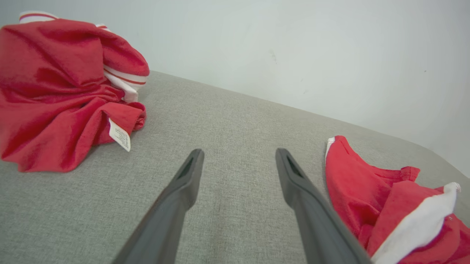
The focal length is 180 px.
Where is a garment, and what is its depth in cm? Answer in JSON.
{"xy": [61, 99], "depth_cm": 17.3}
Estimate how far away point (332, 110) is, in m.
0.69
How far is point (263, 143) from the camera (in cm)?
26.6
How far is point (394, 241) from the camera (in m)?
0.15
